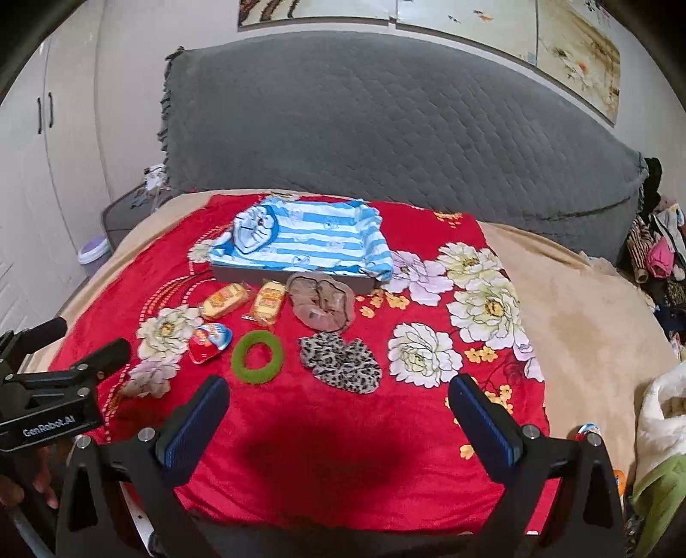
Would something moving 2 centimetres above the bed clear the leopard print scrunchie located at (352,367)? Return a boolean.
false
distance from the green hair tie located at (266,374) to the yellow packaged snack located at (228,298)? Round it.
16 centimetres
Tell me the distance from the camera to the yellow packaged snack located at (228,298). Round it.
41 centimetres
